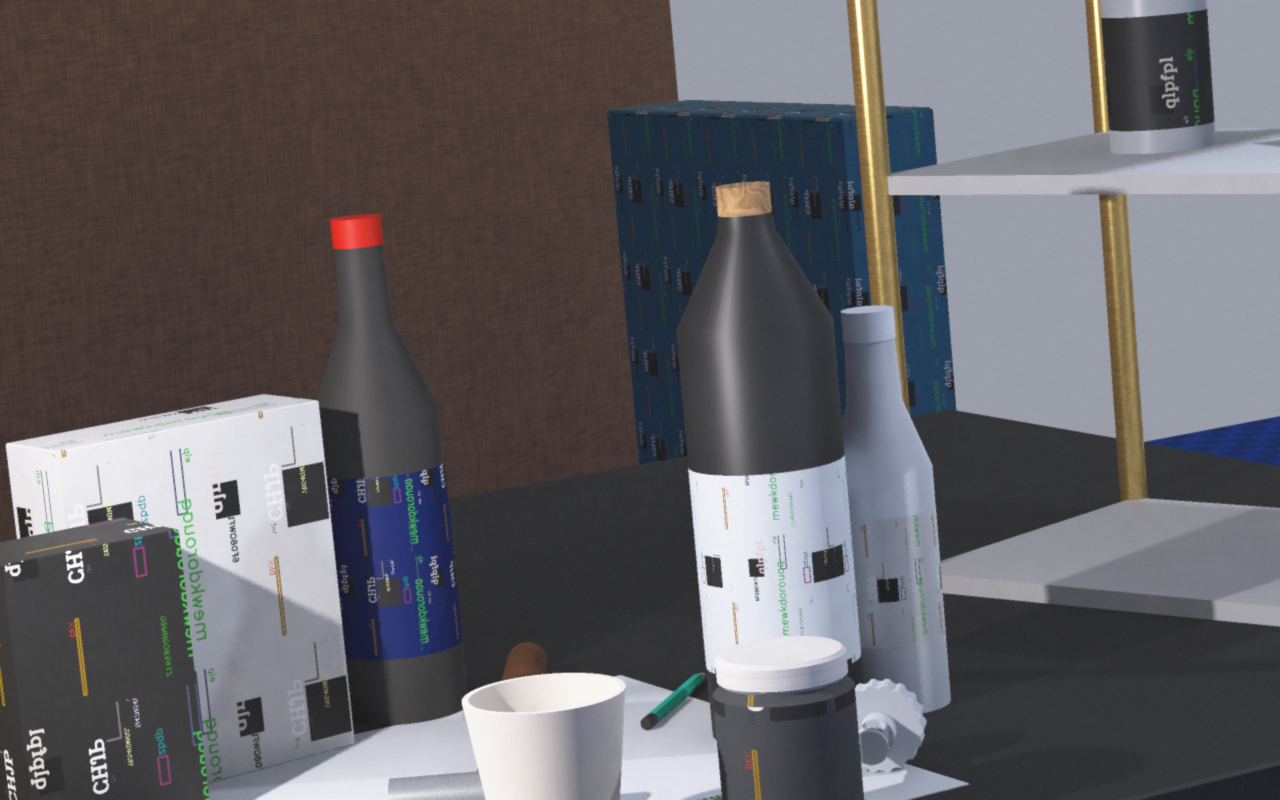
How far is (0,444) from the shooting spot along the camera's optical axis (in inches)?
211.38

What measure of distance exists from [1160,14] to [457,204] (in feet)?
13.910

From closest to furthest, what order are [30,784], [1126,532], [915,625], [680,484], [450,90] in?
[30,784]
[915,625]
[1126,532]
[680,484]
[450,90]

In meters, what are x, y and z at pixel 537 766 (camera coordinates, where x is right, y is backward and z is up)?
(-0.050, -1.676, -0.179)

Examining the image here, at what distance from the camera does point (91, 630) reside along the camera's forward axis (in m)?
1.812

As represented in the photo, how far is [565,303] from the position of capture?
670.8cm

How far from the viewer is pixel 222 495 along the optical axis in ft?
6.366

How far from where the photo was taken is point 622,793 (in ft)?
6.056

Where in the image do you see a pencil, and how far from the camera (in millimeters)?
(672, 701), 2015 millimeters

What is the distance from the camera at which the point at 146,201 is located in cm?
565.9

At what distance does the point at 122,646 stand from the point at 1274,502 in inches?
38.58

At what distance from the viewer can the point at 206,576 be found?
1.937m

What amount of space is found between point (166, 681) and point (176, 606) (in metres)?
0.041

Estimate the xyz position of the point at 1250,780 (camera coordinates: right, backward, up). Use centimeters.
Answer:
(31.8, -178.4, -19.8)

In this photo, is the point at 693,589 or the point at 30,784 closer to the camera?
the point at 30,784

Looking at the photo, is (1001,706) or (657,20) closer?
(1001,706)

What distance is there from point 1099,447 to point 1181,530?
0.420 meters

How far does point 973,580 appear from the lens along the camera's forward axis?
225.2 centimetres

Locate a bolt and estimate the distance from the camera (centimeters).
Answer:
[888, 724], 181.9 centimeters
